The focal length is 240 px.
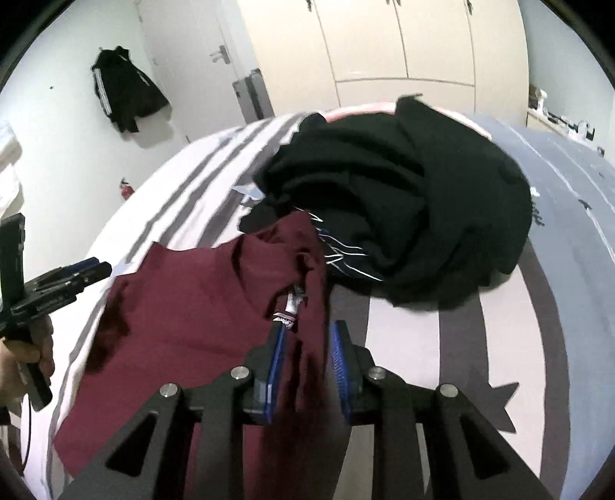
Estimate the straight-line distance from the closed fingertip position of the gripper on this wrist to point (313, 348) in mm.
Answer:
41

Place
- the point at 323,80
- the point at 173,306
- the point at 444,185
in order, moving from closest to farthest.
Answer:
1. the point at 444,185
2. the point at 173,306
3. the point at 323,80

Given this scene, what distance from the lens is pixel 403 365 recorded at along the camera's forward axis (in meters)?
0.154

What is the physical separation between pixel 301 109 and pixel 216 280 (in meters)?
1.318

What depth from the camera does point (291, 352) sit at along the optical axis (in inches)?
6.20

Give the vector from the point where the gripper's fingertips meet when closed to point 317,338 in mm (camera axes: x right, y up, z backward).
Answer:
(6, -15, -40)

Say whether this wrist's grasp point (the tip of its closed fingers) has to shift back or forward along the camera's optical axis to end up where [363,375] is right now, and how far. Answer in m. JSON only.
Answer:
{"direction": "back", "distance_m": 0.050}

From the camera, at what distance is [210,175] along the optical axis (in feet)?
1.547

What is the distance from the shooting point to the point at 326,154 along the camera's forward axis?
155 millimetres

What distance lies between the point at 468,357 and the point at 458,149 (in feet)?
0.506

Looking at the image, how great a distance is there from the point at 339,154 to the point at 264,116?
5.022 ft

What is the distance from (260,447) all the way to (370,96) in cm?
142.0

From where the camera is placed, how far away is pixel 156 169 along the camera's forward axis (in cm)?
177.0

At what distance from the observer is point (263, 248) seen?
0.196m

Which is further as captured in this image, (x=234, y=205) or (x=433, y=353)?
(x=234, y=205)

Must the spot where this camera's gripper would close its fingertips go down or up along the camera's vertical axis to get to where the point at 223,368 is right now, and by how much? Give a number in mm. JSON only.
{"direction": "down", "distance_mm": 41}

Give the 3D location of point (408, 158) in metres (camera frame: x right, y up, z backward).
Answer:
(0.065, 0.070, -0.133)

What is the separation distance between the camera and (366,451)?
4.72 inches

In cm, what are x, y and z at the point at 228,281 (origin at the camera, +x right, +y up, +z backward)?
(-7.0, -1.2, -20.2)

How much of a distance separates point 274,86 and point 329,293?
1.365m

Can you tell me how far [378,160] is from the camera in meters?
0.139

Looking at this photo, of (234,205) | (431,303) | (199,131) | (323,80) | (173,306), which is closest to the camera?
(431,303)

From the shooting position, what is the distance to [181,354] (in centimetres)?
17.9

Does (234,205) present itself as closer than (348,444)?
No

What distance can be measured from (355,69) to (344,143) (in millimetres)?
1233

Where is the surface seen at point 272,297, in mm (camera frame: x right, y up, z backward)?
(-27, -23, -176)

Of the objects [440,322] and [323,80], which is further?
[323,80]
